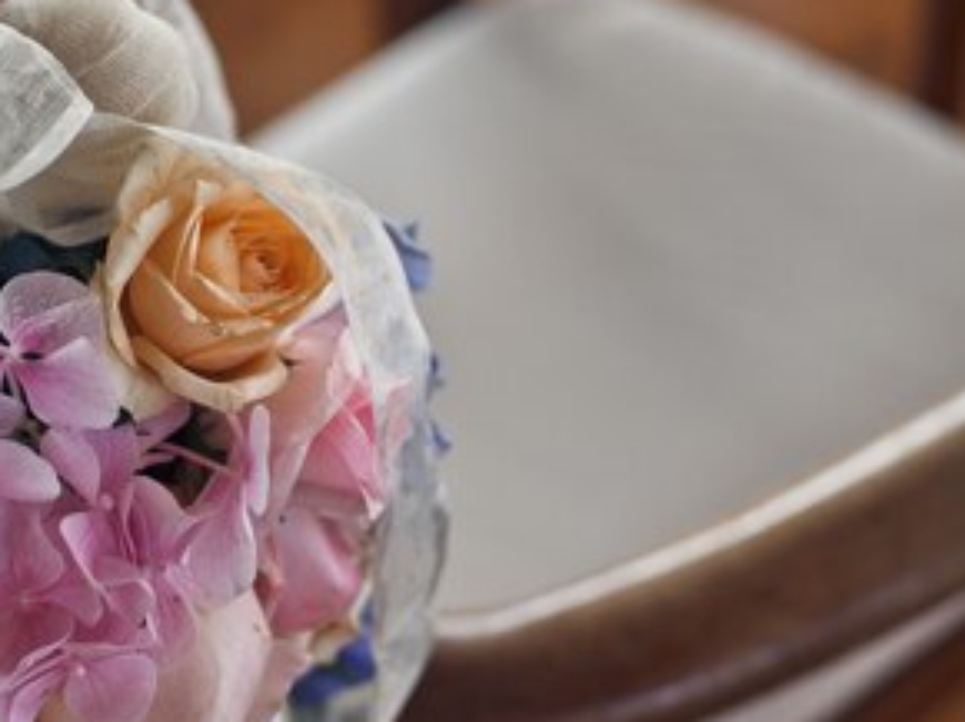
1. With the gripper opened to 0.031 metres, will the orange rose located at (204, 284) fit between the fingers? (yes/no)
No
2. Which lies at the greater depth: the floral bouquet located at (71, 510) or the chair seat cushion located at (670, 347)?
The chair seat cushion
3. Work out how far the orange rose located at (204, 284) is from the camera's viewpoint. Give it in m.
0.667 metres
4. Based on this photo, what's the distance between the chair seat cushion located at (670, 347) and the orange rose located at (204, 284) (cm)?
53.0 centimetres
